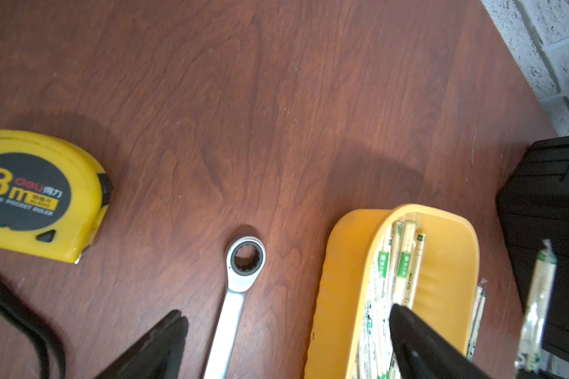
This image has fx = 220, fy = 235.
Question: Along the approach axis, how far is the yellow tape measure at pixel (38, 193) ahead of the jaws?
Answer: 24mm or so.

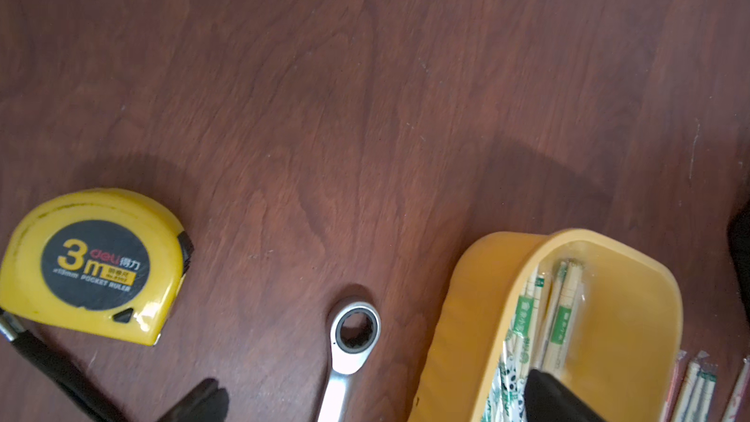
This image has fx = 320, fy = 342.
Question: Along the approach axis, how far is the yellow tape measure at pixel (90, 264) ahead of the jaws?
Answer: 37mm or so.

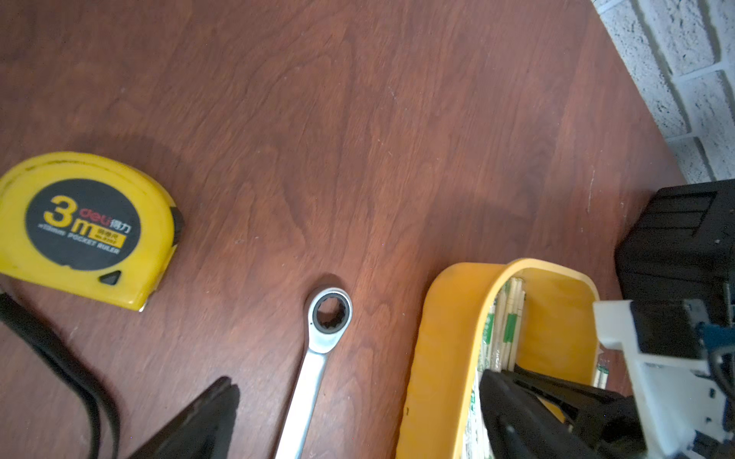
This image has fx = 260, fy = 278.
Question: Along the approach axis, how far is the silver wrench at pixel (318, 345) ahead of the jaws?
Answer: 55mm or so.

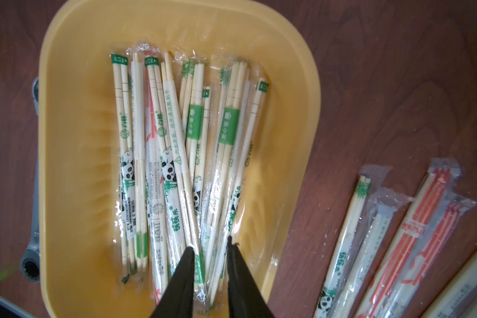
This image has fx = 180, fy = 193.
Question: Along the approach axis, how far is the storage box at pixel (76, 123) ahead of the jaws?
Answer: 75mm or so.

